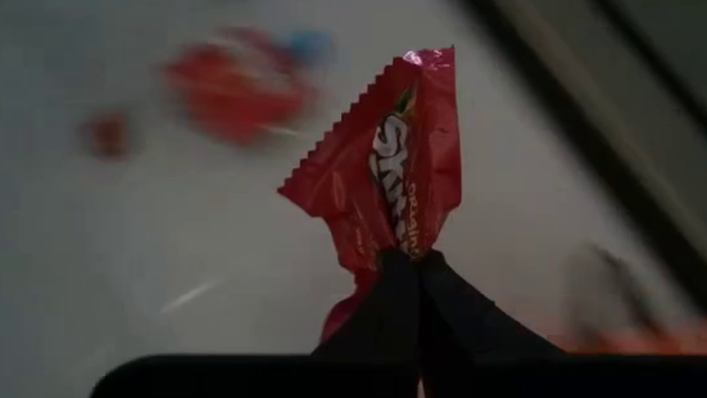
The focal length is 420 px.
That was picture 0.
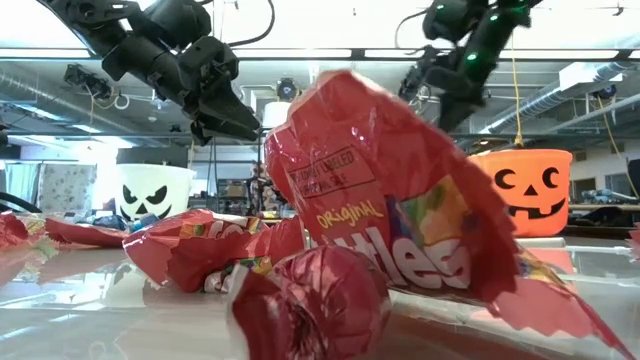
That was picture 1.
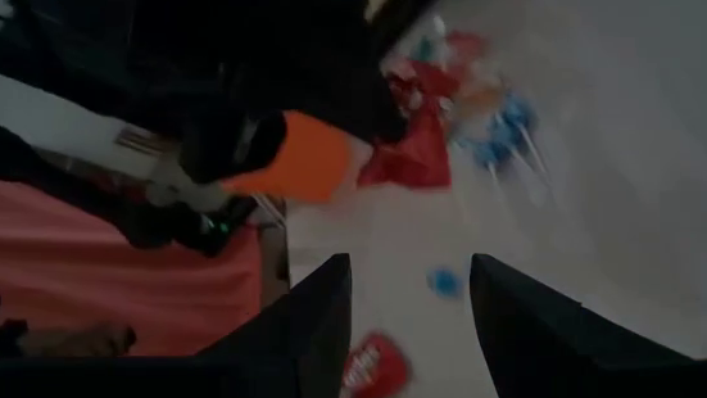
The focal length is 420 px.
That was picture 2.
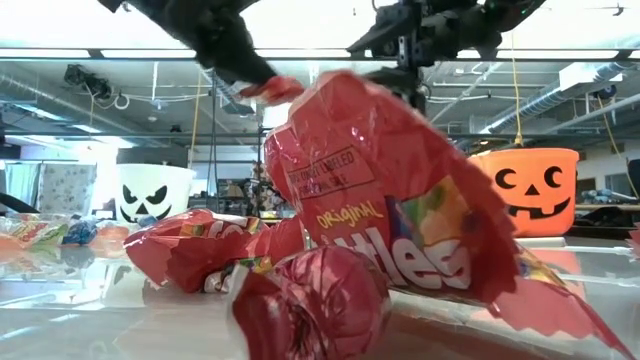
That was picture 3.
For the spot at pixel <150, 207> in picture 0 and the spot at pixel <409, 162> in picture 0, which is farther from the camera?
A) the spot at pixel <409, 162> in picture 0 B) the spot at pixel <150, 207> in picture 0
B)

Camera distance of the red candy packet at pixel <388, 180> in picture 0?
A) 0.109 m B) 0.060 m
A)

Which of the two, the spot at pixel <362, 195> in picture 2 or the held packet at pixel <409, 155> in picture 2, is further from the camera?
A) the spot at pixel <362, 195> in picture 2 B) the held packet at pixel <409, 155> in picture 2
A)

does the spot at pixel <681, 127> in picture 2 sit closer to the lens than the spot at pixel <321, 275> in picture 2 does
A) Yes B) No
B)

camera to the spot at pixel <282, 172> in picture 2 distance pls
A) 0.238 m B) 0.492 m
B)

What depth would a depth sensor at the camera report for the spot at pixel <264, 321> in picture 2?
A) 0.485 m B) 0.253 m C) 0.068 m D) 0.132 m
C)

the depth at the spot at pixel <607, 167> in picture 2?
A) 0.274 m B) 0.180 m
A)

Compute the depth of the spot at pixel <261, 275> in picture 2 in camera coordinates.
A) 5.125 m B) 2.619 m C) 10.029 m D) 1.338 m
B)

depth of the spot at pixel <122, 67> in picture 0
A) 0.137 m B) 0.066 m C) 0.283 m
C)

